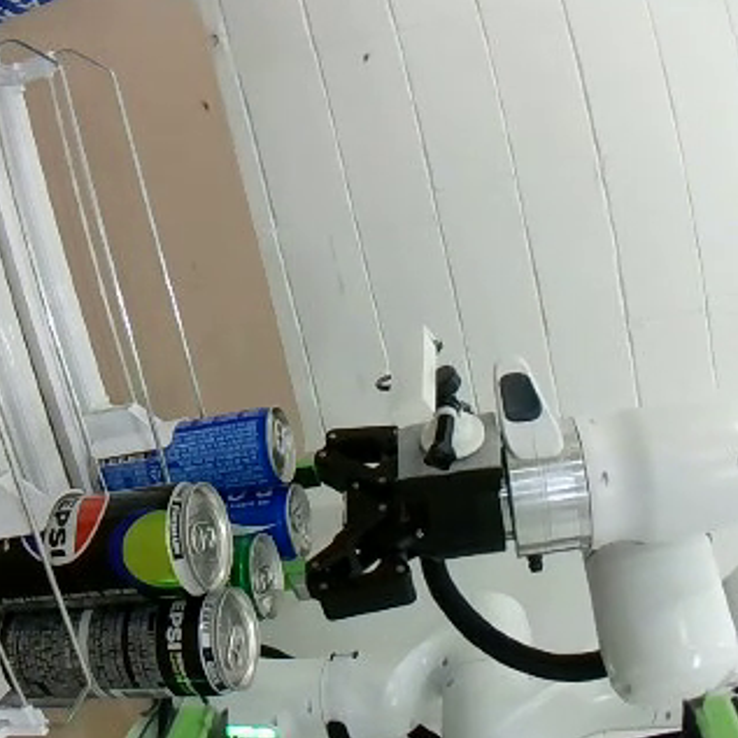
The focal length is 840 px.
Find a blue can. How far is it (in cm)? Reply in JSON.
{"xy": [236, 450], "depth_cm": 52.3}
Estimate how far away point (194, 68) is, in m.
0.874
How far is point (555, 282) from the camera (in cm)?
179.0
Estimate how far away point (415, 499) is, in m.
0.512
